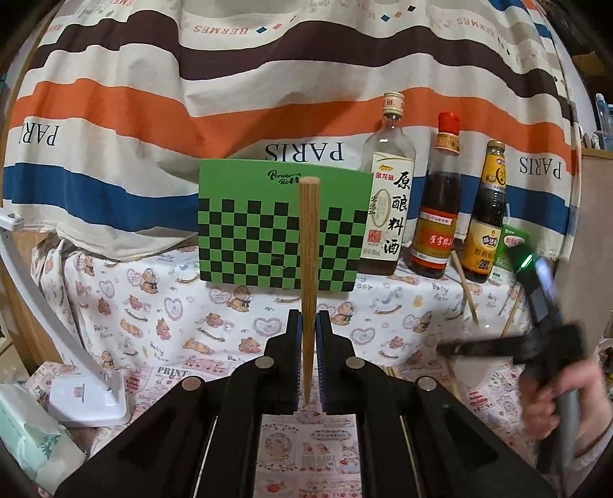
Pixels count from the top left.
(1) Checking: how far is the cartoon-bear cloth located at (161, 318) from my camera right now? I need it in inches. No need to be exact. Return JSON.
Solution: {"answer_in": 11}
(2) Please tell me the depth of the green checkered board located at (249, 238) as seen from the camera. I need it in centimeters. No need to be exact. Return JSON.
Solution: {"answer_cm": 23}
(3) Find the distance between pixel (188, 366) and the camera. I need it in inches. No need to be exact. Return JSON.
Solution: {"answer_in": 11}
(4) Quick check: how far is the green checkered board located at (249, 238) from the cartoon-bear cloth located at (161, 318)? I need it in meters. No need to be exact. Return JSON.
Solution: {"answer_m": 0.19}
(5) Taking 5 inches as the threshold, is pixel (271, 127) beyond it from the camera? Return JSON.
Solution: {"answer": true}
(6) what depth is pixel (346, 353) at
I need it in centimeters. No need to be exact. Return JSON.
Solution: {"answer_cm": 8}
